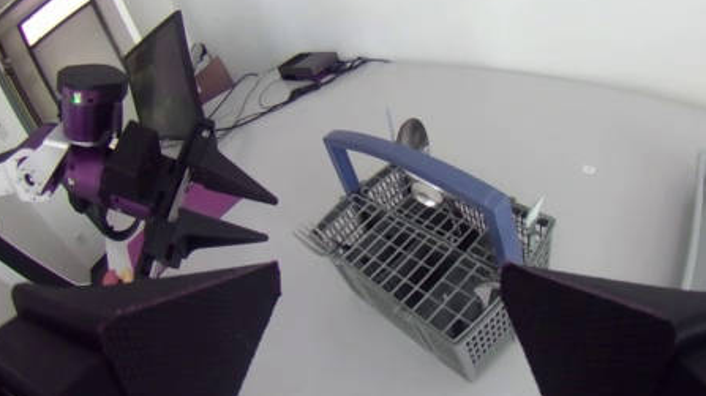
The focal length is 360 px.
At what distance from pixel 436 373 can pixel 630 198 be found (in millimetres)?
347

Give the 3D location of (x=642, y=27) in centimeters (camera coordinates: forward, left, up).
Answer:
(44.0, -51.8, 31.0)

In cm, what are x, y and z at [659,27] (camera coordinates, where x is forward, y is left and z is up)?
(41.0, -53.9, 30.3)

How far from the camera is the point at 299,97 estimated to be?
108.7cm

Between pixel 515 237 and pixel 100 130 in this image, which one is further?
pixel 100 130

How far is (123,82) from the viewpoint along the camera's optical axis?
10.52 inches

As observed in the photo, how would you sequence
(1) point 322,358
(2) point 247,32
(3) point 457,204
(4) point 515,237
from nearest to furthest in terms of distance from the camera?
(4) point 515,237 < (3) point 457,204 < (1) point 322,358 < (2) point 247,32

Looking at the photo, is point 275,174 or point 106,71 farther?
point 275,174

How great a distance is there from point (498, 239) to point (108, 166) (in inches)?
10.93

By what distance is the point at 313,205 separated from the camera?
64.5 cm

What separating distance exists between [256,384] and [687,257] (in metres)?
0.53

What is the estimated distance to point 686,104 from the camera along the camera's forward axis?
437mm

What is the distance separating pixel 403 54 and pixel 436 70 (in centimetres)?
15.2

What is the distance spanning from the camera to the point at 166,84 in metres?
0.99

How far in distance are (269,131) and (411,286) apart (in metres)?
0.77

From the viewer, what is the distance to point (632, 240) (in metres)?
0.34

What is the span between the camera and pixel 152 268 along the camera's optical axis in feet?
0.84

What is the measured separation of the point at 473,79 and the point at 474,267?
61.9 centimetres

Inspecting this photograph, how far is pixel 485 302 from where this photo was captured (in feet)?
0.85

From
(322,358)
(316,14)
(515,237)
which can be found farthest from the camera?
(316,14)

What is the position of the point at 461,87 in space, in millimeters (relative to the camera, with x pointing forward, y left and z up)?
(765, -245, 252)

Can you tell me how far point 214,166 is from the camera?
291mm
